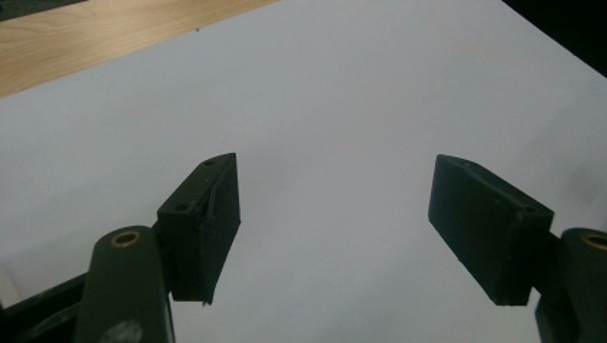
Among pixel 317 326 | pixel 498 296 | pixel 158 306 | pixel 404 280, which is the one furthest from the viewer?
pixel 404 280

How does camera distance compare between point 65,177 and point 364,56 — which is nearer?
point 65,177

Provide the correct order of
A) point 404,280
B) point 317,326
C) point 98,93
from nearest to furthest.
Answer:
1. point 317,326
2. point 404,280
3. point 98,93

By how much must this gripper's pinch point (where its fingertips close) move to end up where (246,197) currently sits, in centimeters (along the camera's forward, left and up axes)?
(11.5, 5.1, -1.7)

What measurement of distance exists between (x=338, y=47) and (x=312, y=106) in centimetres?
8.6

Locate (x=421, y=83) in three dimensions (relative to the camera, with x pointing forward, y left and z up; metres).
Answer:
(0.320, -0.122, 0.091)

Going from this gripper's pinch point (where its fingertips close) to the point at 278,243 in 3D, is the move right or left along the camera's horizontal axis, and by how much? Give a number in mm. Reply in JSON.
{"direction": "left", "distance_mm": 27}

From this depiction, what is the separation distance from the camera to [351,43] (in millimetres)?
326

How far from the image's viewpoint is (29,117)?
0.730ft

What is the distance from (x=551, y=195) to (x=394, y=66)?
193 millimetres

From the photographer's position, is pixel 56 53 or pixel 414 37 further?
pixel 414 37

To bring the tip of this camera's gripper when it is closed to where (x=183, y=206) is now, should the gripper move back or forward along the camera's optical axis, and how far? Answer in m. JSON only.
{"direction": "back", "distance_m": 0.039}

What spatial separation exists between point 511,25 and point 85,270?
1.715 ft

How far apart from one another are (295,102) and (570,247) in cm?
23.4

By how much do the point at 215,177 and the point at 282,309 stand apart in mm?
142

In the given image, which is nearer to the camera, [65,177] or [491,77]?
[65,177]

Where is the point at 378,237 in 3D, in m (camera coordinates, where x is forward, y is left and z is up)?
(0.232, -0.056, -0.050)

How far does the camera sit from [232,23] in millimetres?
304

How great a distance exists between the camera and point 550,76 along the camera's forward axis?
1.210ft

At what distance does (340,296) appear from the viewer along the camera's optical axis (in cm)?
20.7

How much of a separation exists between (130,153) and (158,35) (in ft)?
0.490

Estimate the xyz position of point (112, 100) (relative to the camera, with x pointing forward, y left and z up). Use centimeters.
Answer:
(24.1, 14.9, 5.6)

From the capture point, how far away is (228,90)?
26.7 centimetres

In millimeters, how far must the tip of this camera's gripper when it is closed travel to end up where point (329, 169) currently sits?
140

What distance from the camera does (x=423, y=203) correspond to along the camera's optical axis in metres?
0.254

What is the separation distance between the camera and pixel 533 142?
314 millimetres

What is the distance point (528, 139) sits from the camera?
31.5 centimetres
